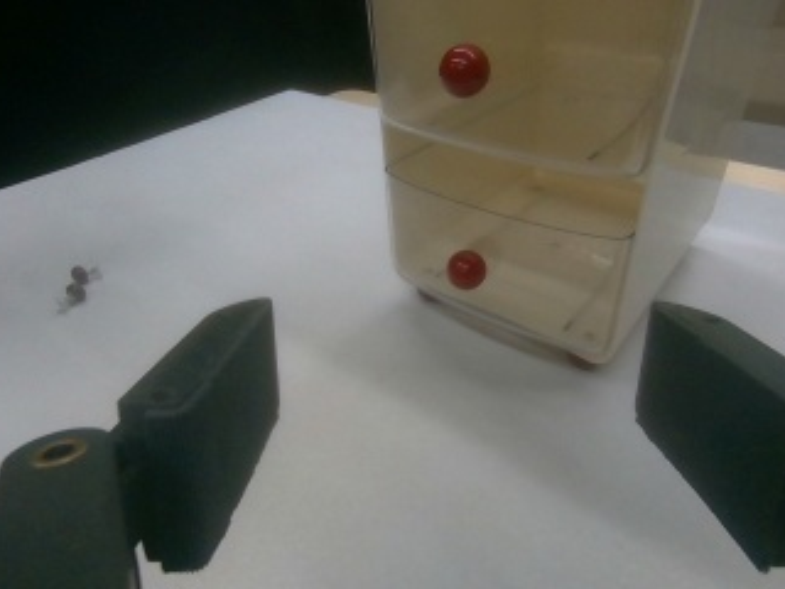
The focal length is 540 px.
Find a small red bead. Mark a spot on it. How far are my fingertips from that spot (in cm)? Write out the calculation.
Where the fingertips would meet: at (451, 325), depth ≈ 11.2 cm
Small red bead: at (464, 60), depth ≈ 17.7 cm
Forward = object depth - fingertip depth = 17.7 - 11.2 = 6.5 cm
Right of the fingertips ≈ 1.0 cm
Down from the fingertips ≈ -8.5 cm
Distance = √(forward² + right² + down²) = √(6.5² + 1.0² + (-8.5)²) = 10.7 cm
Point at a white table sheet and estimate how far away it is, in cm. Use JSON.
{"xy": [464, 472], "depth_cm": 21.6}
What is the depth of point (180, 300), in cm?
32.2
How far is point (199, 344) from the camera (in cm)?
7.9
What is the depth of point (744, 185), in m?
0.404
